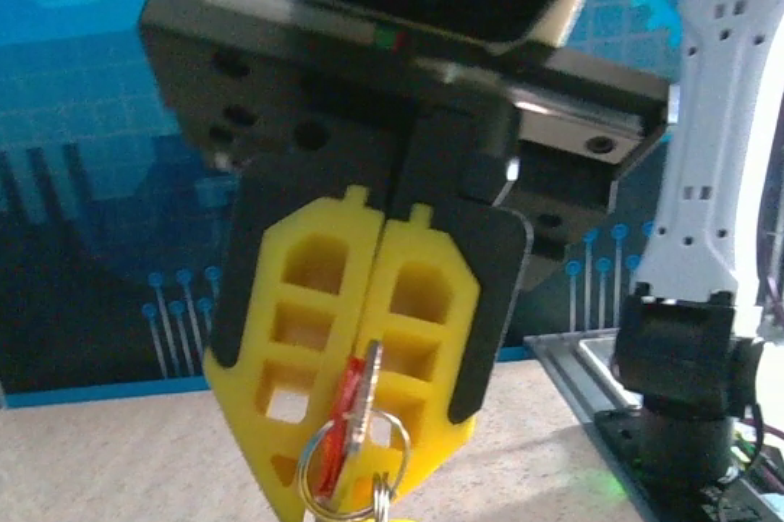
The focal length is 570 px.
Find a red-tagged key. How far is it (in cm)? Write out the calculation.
Pixel: (333, 447)
Edge pixels: (323, 498), (353, 357)
Size in pixels = √((353 − 323)² + (498 − 357)²) = 144 px
True size ≈ 2.5 cm
Distance = focal length × true size ÷ size in pixels = 570 × 2.5 ÷ 144 = 9.9 cm
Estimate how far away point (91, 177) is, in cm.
65.9
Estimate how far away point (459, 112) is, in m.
0.099
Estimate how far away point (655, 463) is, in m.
0.408
